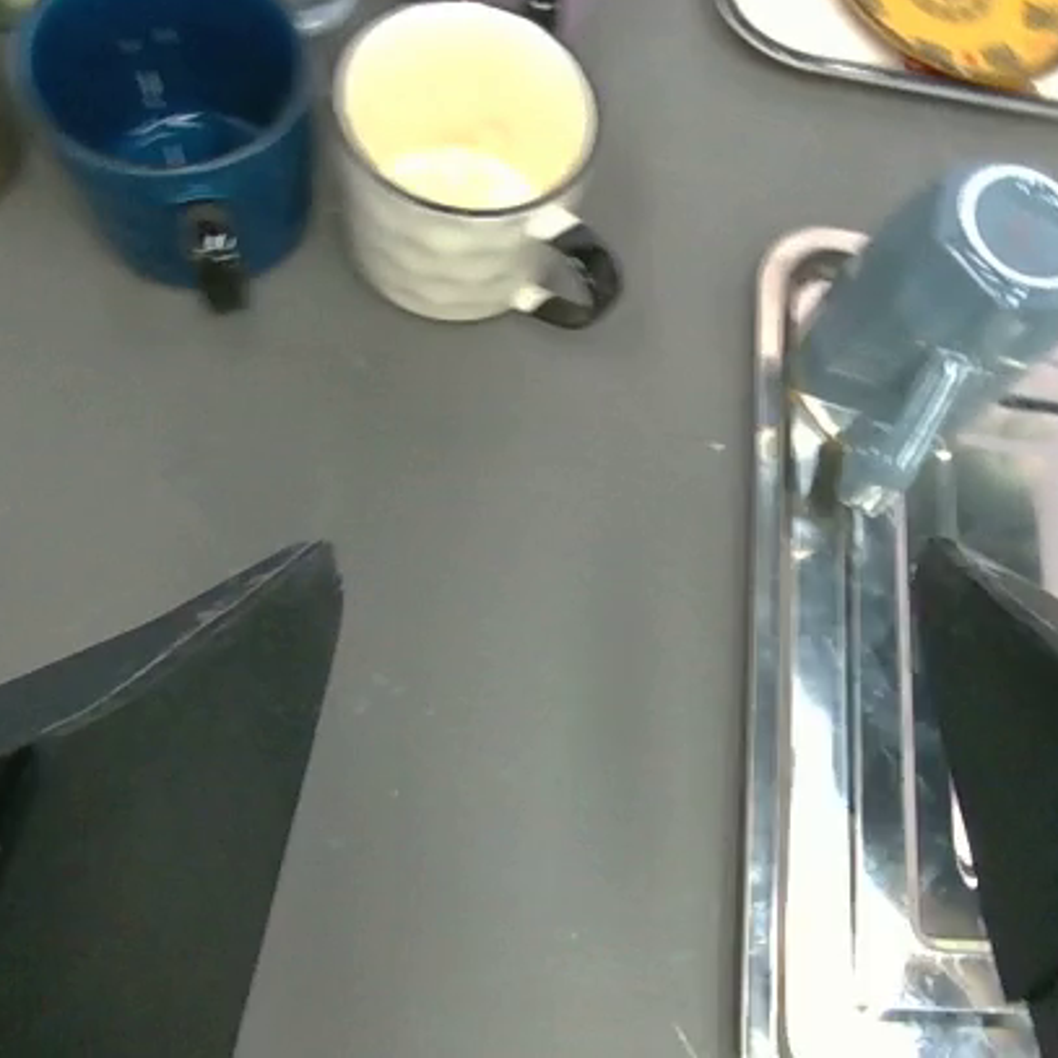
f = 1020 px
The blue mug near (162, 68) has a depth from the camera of thirty-seven centimetres.
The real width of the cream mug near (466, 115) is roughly eight centimetres.
